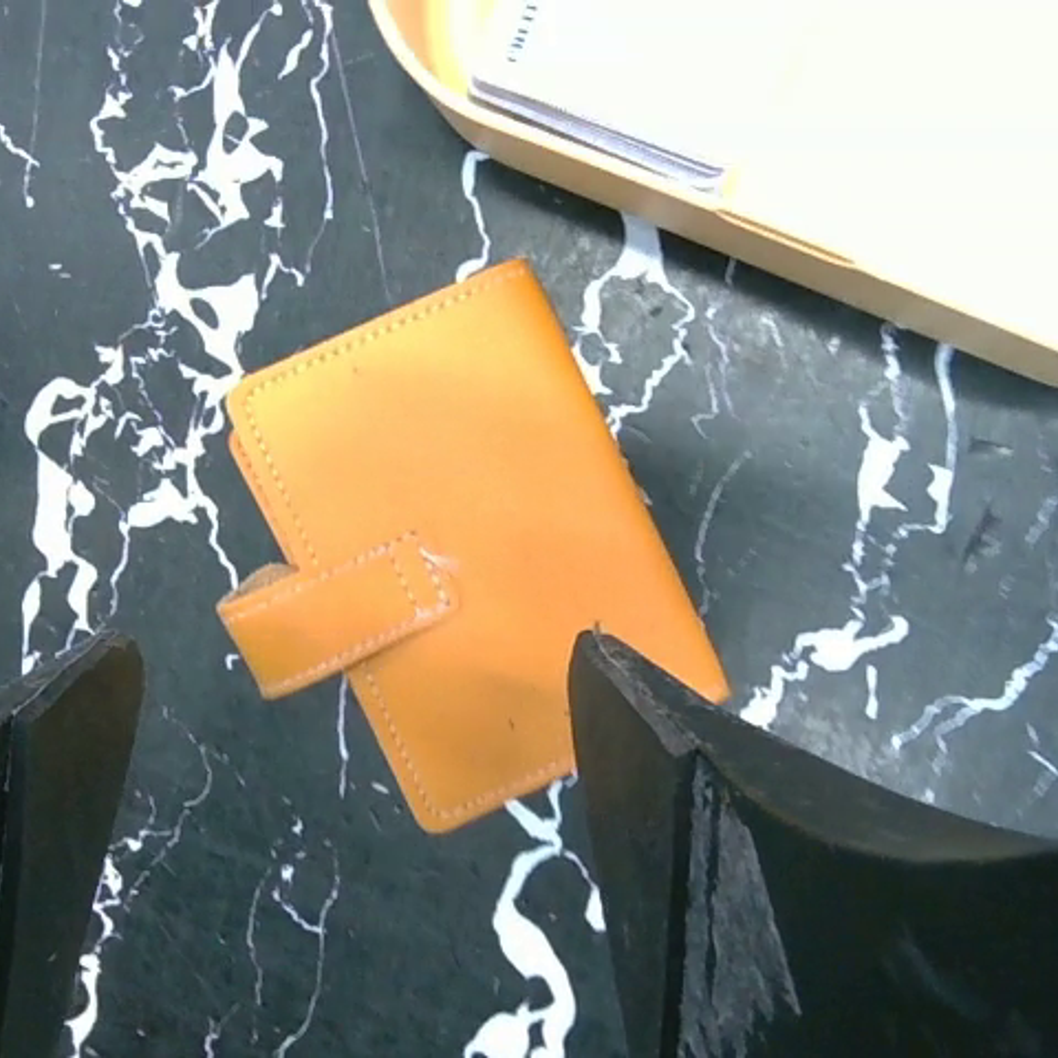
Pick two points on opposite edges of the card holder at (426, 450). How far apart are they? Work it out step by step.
Real span ≈ 10.2 cm
Opposite edges: (329, 342), (541, 786)
Span in pixels = √((541 − 329)² + (786 − 342)²) = 492 px
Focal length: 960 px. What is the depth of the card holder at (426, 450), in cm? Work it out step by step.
Depth = focal length × real span / span in pixels = 960 × 10.2 / 492 = 19.9 cm
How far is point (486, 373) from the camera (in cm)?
19.6
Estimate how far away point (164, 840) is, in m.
0.26
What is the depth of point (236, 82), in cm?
22.6
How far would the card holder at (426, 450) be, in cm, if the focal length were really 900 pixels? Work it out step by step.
Depth = focal length × real span / span in pixels = 900 × 10.2 / 492 = 18.7 cm
